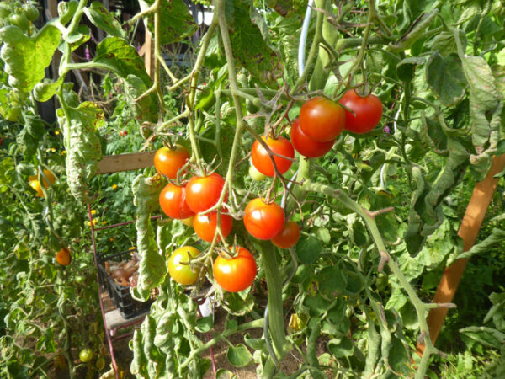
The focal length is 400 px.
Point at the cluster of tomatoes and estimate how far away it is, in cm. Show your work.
Location: (257, 210)
Edges: (167, 264), (373, 95)
Size in pixels = sqrt((373 - 167)^2 + (264 - 95)^2) = 266 px
Physical size: about 32.3 cm
Distance from the camera = focal length * physical size / size in pixels = 400 * 32.3 / 266 = 48.6 cm
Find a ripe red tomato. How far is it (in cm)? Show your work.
Location: (321, 119)
Edges: (300, 110), (342, 127)
Size in pixels = sqrt((342 - 300)^2 + (127 - 110)^2) = 45 px
Physical size: about 5.1 cm
Distance from the camera = focal length * physical size / size in pixels = 400 * 5.1 / 45 = 45.3 cm
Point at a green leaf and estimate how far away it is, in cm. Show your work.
Location: (146, 233)
Edges: (145, 176), (147, 296)
Size in pixels = sqrt((147 - 145)^2 + (296 - 176)^2) = 120 px
Physical size: about 17.4 cm
Distance from the camera = focal length * physical size / size in pixels = 400 * 17.4 / 120 = 58.0 cm
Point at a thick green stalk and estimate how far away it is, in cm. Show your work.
Location: (274, 297)
Edges: (268, 242), (281, 358)
Size in pixels = sqrt((281 - 268)^2 + (358 - 242)^2) = 117 px
Physical size: about 18.3 cm
Distance from the camera = focal length * physical size / size in pixels = 400 * 18.3 / 117 = 62.6 cm
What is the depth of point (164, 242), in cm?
65.8
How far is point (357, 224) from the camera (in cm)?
76.4
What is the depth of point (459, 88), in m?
0.487
